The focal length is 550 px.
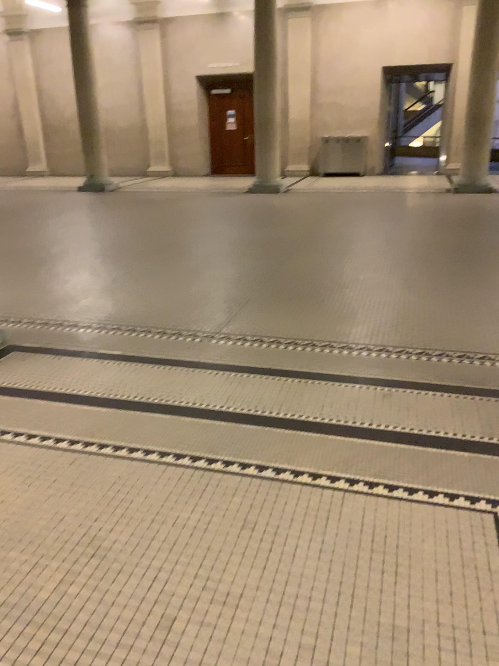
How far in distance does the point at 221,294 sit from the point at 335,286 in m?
1.04

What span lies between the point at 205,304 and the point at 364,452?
7.93 feet

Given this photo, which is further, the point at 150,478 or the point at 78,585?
the point at 150,478

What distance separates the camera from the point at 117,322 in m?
4.34

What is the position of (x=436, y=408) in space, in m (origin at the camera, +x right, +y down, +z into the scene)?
(1.00, 0.44, 2.95)

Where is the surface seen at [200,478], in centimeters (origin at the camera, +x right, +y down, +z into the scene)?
(-21, 66, 240)

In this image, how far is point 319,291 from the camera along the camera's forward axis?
16.1 feet

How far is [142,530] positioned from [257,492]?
1.60ft

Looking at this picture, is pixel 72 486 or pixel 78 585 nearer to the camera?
pixel 78 585

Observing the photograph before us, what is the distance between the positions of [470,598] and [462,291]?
331cm

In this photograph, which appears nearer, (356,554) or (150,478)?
(356,554)

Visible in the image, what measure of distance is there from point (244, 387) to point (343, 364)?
0.70m

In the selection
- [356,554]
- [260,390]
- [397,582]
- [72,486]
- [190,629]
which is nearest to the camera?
[190,629]

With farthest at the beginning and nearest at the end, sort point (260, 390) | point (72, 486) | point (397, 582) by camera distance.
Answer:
point (260, 390)
point (72, 486)
point (397, 582)

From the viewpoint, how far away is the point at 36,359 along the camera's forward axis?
3740mm

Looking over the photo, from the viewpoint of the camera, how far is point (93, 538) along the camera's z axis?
6.85ft

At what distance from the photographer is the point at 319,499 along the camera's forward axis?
7.34 feet

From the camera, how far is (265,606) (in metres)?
1.78

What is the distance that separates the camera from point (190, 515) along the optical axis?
7.21 feet

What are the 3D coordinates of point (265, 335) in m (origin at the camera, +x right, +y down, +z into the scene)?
(0.12, 0.07, 4.05)

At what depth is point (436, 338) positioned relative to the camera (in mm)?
3896

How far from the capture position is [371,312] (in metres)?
4.41

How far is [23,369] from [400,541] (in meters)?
2.59
